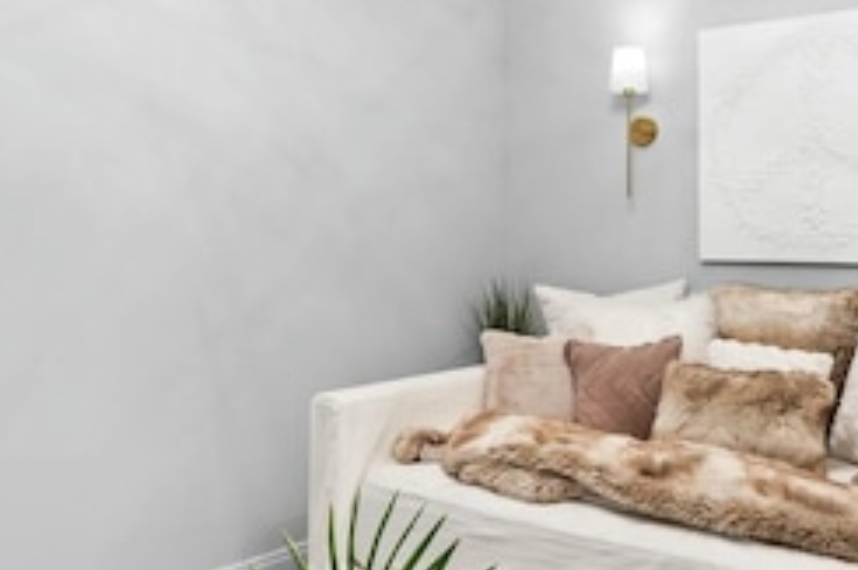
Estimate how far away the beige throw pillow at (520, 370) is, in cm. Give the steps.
Edge pixels: (481, 378), (571, 379)
Physical size ≈ 26.9 cm
Apparent size = √((571 - 481)² + (379 - 378)²) = 90 px
Focal length ≈ 1010 px
Distance = focal length × physical size / apparent size = 1010 × 26.9 / 90 = 301.9 cm
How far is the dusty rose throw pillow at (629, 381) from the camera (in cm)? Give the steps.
Edge pixels: (563, 351), (681, 351)
Physical size ≈ 33.9 cm
Apparent size = 681 - 563 = 118 px
Distance = focal length × physical size / apparent size = 1010 × 33.9 / 118 = 290.2 cm
